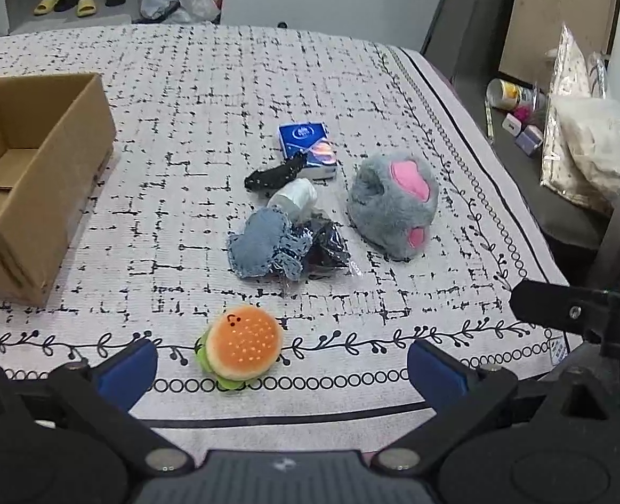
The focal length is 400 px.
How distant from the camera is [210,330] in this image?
0.851 feet

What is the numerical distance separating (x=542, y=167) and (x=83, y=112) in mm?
648

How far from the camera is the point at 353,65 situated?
0.613 metres

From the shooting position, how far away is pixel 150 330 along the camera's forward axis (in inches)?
10.95

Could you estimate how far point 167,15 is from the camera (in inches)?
57.02

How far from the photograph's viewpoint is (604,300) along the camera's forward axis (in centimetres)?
11.0

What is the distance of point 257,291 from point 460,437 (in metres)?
0.268

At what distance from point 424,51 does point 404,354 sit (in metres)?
1.710

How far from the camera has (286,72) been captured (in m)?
0.559

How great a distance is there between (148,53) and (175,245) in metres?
0.400

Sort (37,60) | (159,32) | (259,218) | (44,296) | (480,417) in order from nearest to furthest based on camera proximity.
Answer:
(480,417)
(44,296)
(259,218)
(37,60)
(159,32)

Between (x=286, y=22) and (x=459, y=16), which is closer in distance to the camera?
(x=459, y=16)

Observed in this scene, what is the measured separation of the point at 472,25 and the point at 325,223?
0.646 meters

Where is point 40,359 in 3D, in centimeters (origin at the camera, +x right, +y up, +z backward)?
(-20.3, -8.3, -24.3)

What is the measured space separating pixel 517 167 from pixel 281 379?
0.528 meters

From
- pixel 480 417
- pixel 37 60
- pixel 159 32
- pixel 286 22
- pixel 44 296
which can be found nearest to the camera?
pixel 480 417

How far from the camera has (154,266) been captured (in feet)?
1.006

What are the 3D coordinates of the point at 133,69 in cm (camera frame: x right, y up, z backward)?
(-25.7, 27.1, -49.9)

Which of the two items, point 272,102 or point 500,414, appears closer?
point 500,414

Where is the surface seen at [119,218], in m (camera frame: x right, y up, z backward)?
(-0.170, 0.030, -0.326)

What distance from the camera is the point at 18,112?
31.4 centimetres

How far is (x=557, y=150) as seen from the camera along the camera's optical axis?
57.1 cm

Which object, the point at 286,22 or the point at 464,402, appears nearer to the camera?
the point at 464,402
